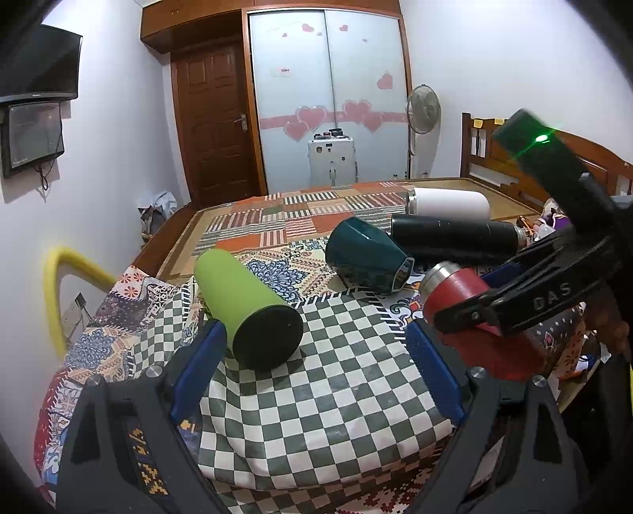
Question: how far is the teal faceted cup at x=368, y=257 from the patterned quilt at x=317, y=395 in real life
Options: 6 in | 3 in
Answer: 6 in

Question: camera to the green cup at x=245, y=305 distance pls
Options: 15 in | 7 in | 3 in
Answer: 7 in

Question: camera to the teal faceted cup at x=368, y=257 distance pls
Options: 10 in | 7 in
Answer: 10 in

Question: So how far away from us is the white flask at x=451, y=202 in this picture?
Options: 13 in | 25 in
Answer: 13 in

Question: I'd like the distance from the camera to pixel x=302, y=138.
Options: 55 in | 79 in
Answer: 79 in

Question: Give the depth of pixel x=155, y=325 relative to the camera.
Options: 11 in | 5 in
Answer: 11 in

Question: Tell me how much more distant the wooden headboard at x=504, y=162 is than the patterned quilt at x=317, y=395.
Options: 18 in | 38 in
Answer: 38 in

